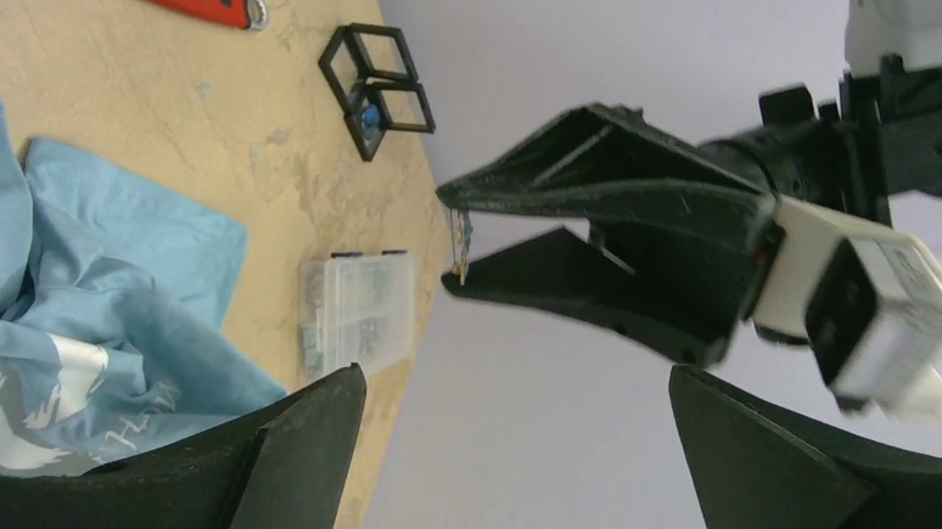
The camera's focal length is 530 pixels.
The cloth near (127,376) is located 25.7 centimeters from the end effector's fingertips.
